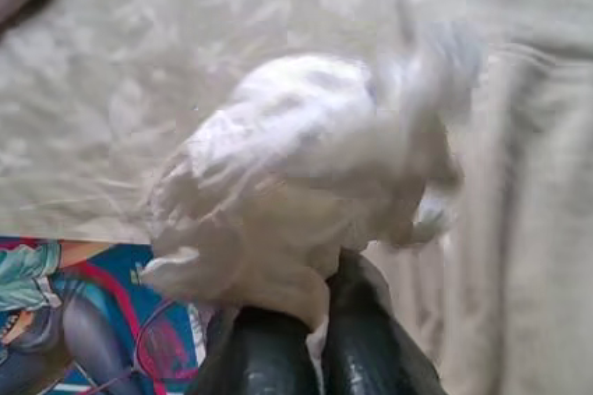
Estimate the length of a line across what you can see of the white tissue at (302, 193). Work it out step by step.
Actual span ≈ 3.5 cm
Endpoints: (283, 311), (326, 56)
Apparent span = √((326 − 283)² + (311 − 56)²) = 259 px
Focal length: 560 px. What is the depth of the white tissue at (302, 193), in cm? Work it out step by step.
Distance from the camera = focal length × actual span ÷ apparent span = 560 × 3.5 ÷ 259 = 7.6 cm
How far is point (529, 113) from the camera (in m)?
0.345
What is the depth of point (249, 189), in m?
0.069
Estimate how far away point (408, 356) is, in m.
0.065
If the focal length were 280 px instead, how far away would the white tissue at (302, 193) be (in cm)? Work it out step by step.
Distance from the camera = focal length × actual span ÷ apparent span = 280 × 3.5 ÷ 259 = 3.8 cm
